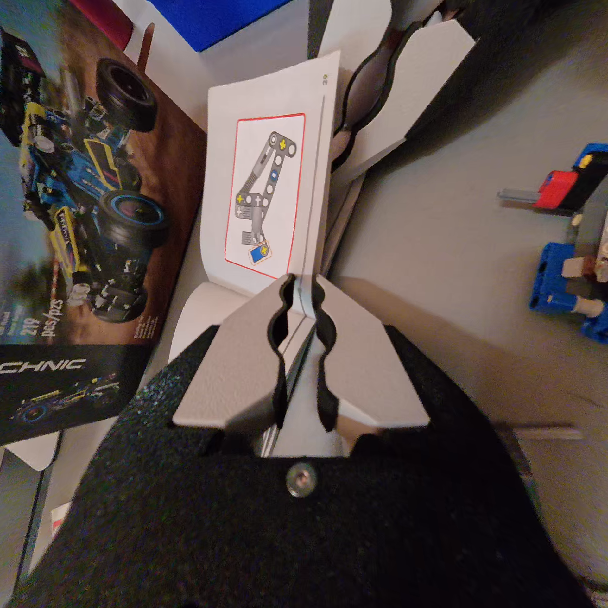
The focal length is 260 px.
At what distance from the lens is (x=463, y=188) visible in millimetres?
145

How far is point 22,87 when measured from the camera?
0.420 feet

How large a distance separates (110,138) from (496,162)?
232 millimetres

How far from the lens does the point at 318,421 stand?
160 millimetres

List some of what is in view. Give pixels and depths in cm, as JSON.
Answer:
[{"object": "grey tabletop", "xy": [444, 230], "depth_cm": 14.6}]

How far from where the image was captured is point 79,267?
165 millimetres

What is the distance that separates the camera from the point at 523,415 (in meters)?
0.119

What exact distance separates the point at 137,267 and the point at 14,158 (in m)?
0.083

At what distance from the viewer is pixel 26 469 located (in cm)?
28.8

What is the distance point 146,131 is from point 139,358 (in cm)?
17.5

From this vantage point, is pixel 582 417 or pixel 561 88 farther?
pixel 561 88

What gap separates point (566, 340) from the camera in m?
0.117

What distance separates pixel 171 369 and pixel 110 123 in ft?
0.583

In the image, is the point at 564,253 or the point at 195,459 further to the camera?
the point at 564,253

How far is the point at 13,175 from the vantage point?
0.132 metres

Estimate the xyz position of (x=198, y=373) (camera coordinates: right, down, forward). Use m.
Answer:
(-0.032, 0.021, 0.077)

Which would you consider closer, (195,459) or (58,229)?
(195,459)

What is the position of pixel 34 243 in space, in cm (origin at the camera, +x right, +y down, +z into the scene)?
(-15.3, -3.4, 14.4)
